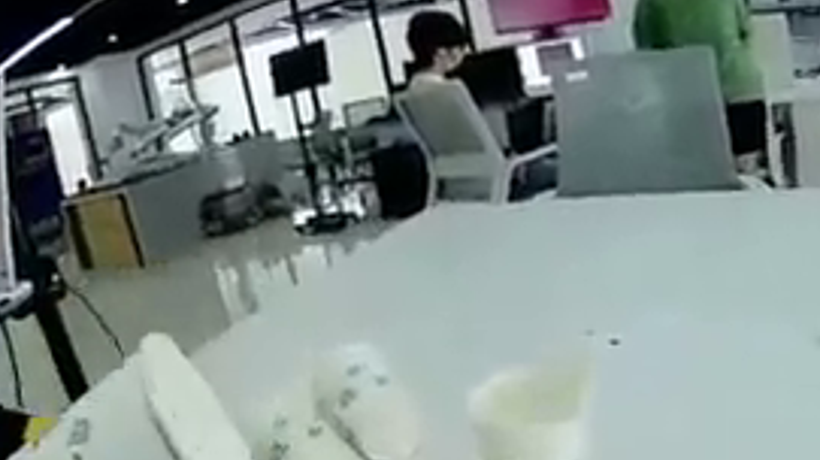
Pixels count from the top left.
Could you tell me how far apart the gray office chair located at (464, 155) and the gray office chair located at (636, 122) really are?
roughly 987 millimeters
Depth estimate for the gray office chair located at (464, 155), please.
roughly 2394 millimeters
